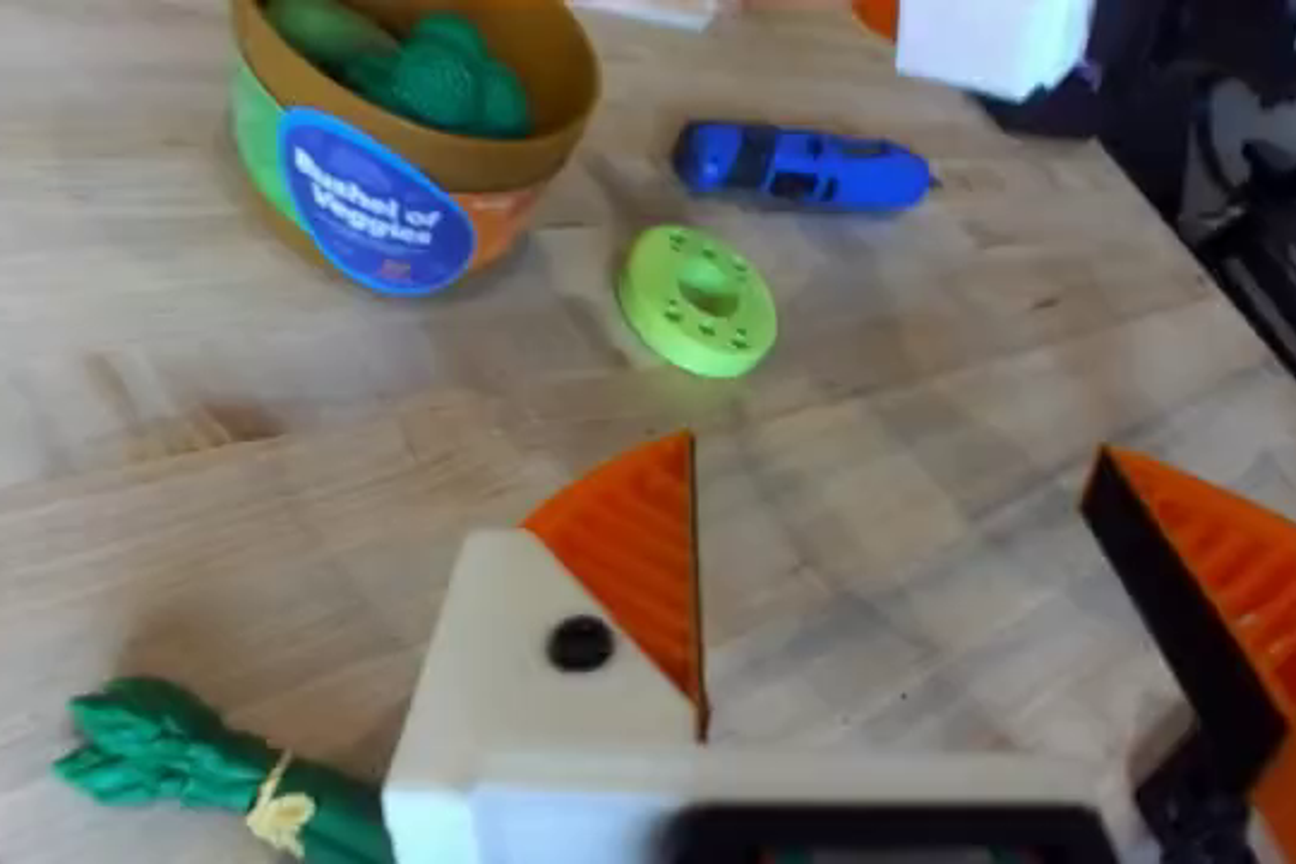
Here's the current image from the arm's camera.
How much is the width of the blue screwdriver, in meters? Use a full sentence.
The width of the blue screwdriver is 0.045 metres.
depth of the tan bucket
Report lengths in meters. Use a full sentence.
The distance between the camera and the tan bucket comes out to 0.320 metres.
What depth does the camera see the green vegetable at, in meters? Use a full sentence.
From the lens, the green vegetable is about 0.235 metres away.
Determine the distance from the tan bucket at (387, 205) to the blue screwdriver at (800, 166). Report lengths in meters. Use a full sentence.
The distance of the tan bucket from the blue screwdriver is about 0.287 metres.
